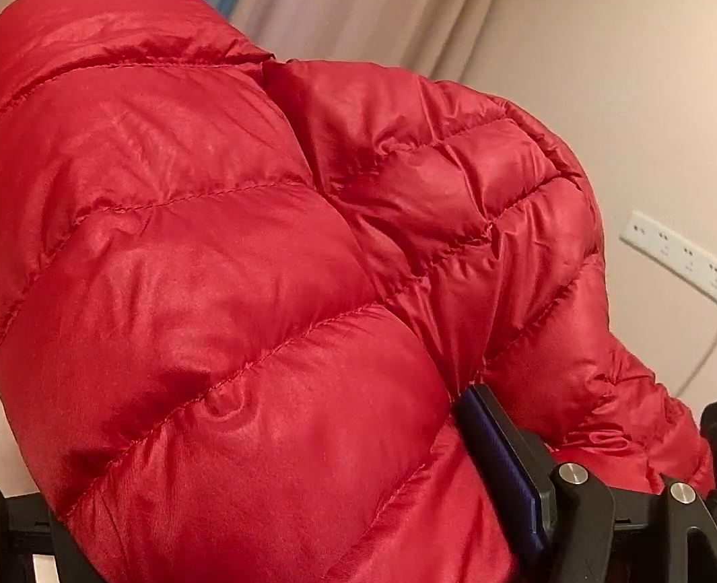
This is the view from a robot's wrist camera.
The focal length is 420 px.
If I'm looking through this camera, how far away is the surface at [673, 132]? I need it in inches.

32.3 in.

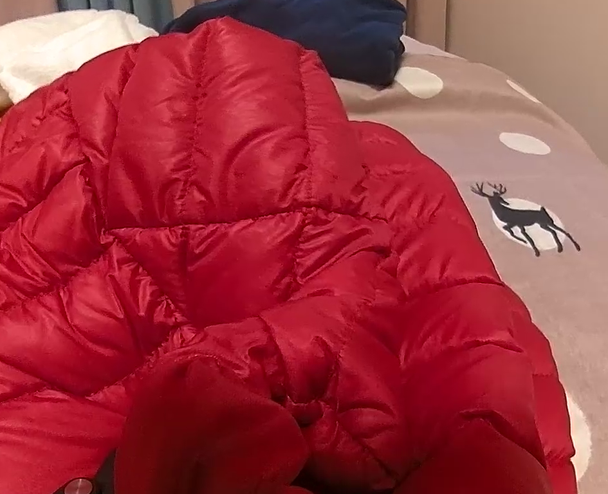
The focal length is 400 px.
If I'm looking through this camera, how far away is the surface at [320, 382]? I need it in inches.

4.0 in.

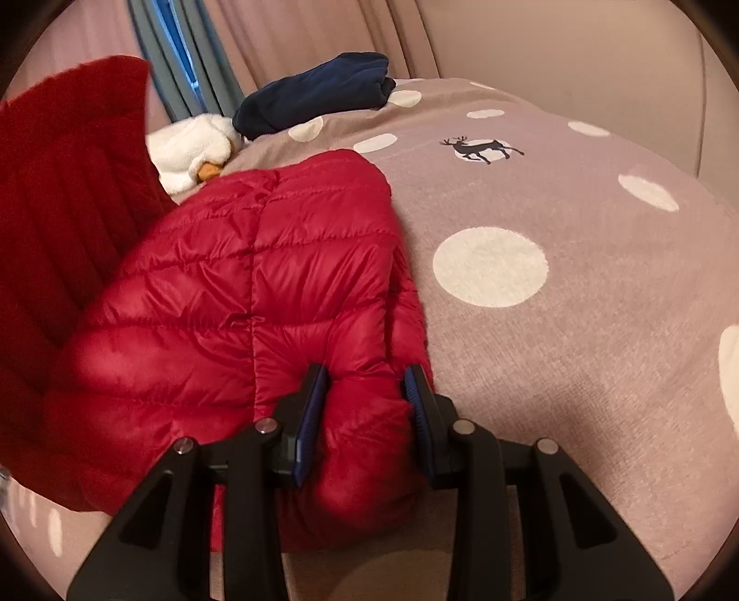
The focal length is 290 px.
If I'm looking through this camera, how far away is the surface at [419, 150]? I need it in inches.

12.4 in.

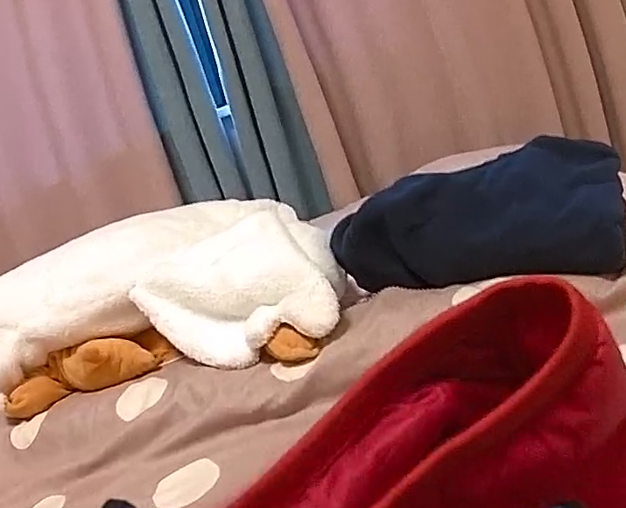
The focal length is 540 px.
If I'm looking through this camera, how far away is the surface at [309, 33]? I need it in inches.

50.1 in.

